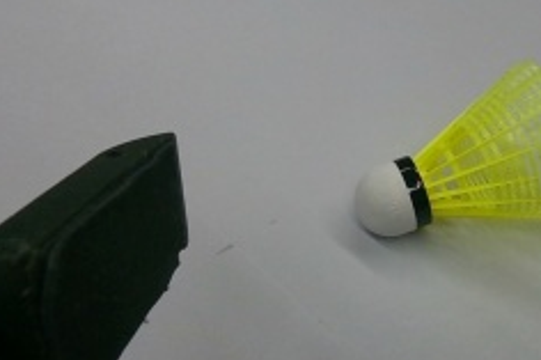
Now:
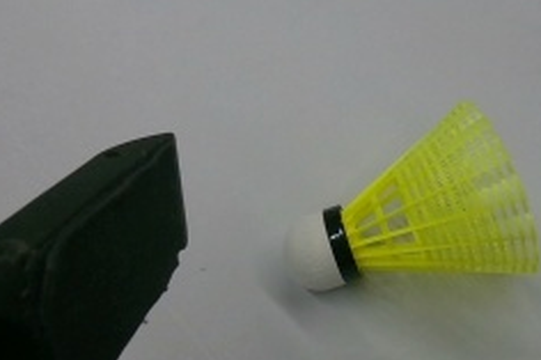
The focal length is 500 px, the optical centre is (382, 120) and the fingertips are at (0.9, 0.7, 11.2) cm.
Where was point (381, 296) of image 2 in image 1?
[443, 246]
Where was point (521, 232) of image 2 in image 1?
out of view
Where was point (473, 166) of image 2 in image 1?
[537, 105]
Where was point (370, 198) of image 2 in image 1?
[438, 145]
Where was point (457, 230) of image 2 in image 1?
[526, 163]
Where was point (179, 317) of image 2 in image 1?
[255, 262]
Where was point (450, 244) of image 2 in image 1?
[519, 178]
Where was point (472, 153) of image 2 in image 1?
[535, 95]
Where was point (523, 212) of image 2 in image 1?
out of view
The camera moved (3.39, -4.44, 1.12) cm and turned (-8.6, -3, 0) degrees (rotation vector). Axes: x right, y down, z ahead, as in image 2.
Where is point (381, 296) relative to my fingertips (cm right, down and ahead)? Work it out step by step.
In image 1: (443, 246)
Lens distortion: small
Without the rotation = (443, 246) rotated by (8.6, 3, 0) degrees = (468, 169)
Disparity in y = 169 - 296 = -127 px
Pixels from centre = 169 - 120 = 49 px
Depth = (focal length * move down - pixels from centre * move ahead) / disparity = (500 * (-4.44) - 49 * 1.12) / (-127) = (-2220 - 54.88) / (-127) = -2274.88 / (-127) = 17.9 cm
Right of the camera = (x - centre x) * depth / focal length = (381 - 382) * 17.9 / 500 = 0.0 cm
Down from the camera = (y - centre y) * depth / focal length = (296 - 120) * 17.9 / 500 = 6.3 cm
Offset = (right, down, depth) - fingertips = (0.0, 6.3, 17.9) - (0.9, 0.7, 11.2) = (-0.9, 5.6, 6.7) cm
Between the fingers? no
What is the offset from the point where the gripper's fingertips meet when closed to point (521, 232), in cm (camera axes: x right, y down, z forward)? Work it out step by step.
In image 1: out of view, so can't triangulate
Estimated depth: about 15.0 cm
Right of the camera = (x - centre x) * depth / focal length = (521 - 382) * 15.0 / 500 = 4.2 cm
Down from the camera = (y - centre y) * depth / focal length = (232 - 120) * 15.0 / 500 = 3.4 cm
Offset = (right, down, depth) - fingertips = (4.2, 3.4, 15.0) - (0.9, 0.7, 11.2) = (3.3, 2.7, 3.8) cm
Between the fingers? no
